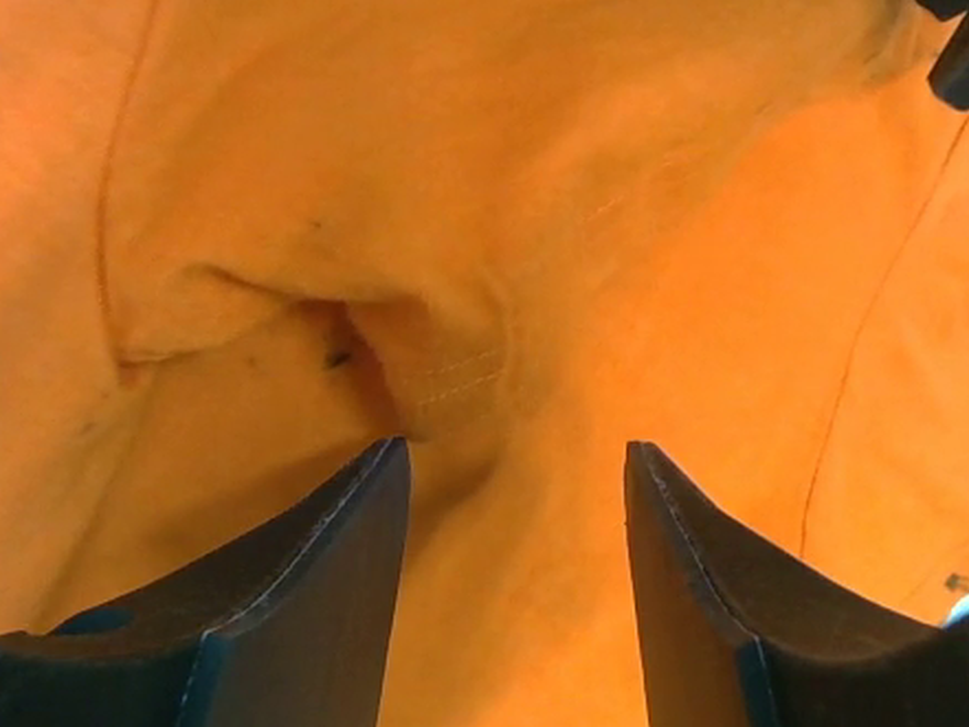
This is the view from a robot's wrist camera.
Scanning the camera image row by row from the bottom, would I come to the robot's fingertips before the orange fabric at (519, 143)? yes
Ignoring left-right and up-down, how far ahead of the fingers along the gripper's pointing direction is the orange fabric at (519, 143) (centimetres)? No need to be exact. 4
